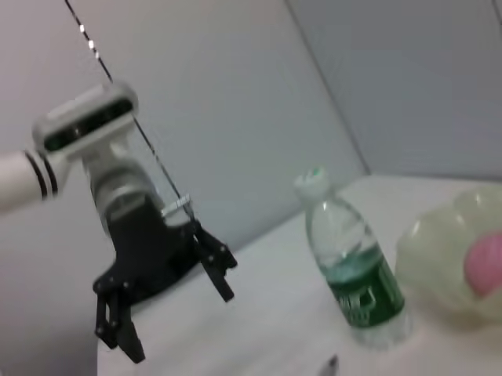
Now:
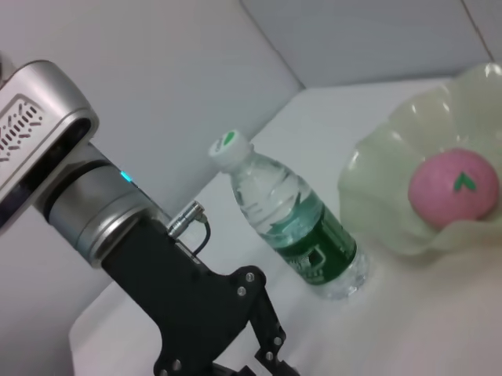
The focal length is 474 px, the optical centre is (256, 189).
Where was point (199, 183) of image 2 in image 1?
[253, 235]
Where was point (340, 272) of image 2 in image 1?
[386, 320]
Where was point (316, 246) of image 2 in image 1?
[369, 287]
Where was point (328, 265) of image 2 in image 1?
[376, 309]
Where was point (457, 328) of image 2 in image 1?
out of view
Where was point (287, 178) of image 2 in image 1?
[357, 223]
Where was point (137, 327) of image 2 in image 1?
[171, 346]
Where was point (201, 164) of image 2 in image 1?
[259, 218]
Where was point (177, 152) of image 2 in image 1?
[241, 201]
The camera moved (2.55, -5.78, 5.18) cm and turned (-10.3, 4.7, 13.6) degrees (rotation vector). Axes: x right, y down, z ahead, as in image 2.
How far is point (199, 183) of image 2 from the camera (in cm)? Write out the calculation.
Match in image 1: (253, 235)
Lens distortion: small
Without the rotation = (253, 235) rotated by (10.3, -4.7, -13.6) degrees = (215, 154)
Shift in y = 154 − 183 = -29 px
Pixels from centre = 154 − 189 = -35 px
Depth = (focal length × move down − pixels from centre × move ahead) ÷ shift = (474 × (-5.78) − (-35) × 5.18) ÷ (-29) = (-2739.72 − (-181.3)) ÷ (-29) = -2558.42 ÷ (-29) = 88.2 cm
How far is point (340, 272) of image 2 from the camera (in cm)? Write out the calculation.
Match in image 1: (386, 320)
Lens distortion: small
Without the rotation = (386, 320) rotated by (10.3, -4.7, -13.6) degrees = (358, 203)
Shift in y = 203 − 272 = -69 px
Pixels from centre = 203 − 189 = 14 px
Depth = (focal length × move down − pixels from centre × move ahead) ÷ shift = (474 × (-5.78) − 14 × 5.18) ÷ (-69) = (-2739.72 − 72.52) ÷ (-69) = -2812.24 ÷ (-69) = 40.8 cm
